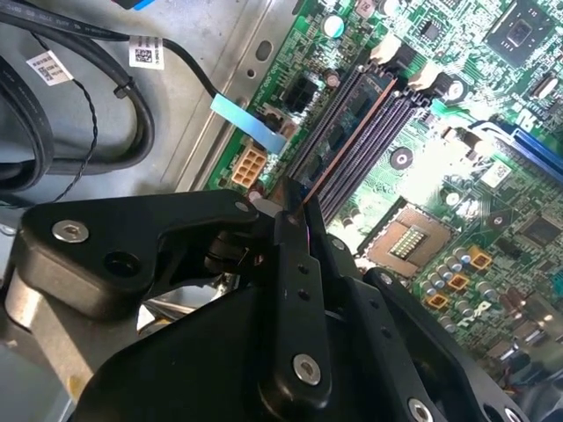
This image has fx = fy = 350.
Tell me the distance from the viewpoint to the ram near [338, 137].
a. 86 mm
b. 165 mm
b
what is distance of the point at [523, 390] to the camera
a. 336 mm
b. 207 mm
b
Which is closer: the point at [223, 82], the point at [476, 306]?
a. the point at [476, 306]
b. the point at [223, 82]
b
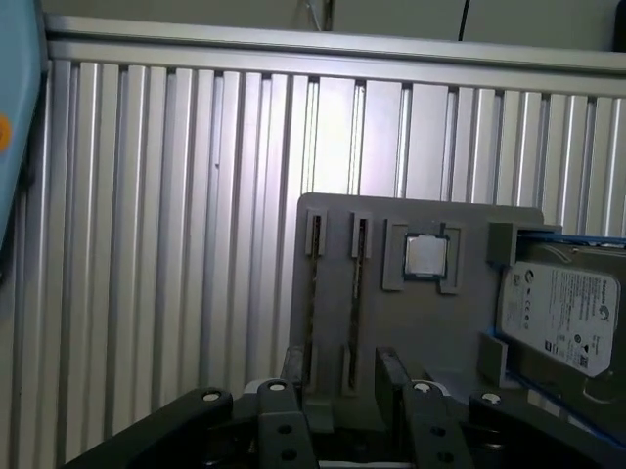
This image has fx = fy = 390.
Tell me the distance from the viewpoint to the point at [2, 196].
a. 548 mm
b. 294 mm
b
what is distance of the point at [407, 82] to the camera
a. 324 mm
b. 201 mm
a
Which is closer: the gray holder near [421, 321], the point at [410, 410]?
a. the gray holder near [421, 321]
b. the point at [410, 410]
b
